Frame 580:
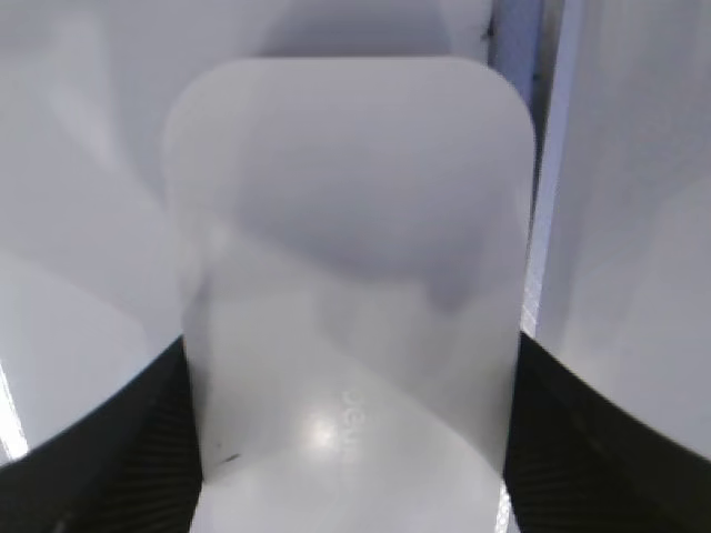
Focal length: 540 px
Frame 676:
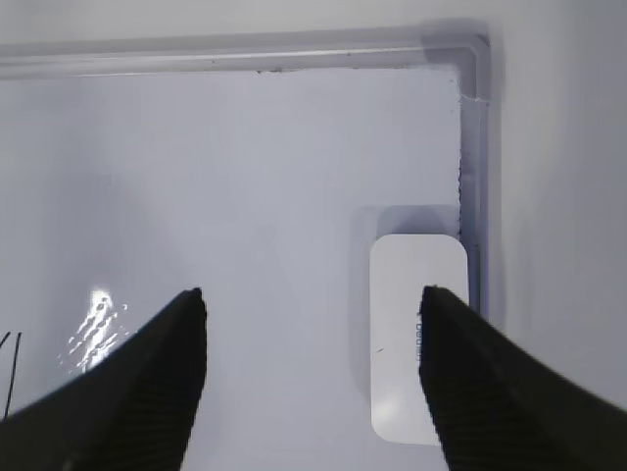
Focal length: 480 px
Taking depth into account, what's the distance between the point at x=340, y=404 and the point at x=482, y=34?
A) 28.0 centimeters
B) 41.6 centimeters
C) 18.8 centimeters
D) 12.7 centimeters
A
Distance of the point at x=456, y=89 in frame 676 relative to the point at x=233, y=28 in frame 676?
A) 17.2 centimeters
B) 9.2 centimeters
A
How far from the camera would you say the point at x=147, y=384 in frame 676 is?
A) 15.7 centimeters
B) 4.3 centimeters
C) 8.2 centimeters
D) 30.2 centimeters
C
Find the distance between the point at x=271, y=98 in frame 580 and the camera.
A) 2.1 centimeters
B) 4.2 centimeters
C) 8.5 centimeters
C
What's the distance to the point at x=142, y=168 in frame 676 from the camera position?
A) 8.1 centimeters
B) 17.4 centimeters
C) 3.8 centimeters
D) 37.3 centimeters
D
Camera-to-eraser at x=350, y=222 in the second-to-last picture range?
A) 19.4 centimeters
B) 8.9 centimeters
B
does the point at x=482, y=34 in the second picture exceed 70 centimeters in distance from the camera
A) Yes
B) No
B
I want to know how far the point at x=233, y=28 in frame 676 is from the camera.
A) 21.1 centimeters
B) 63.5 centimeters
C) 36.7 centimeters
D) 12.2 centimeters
C
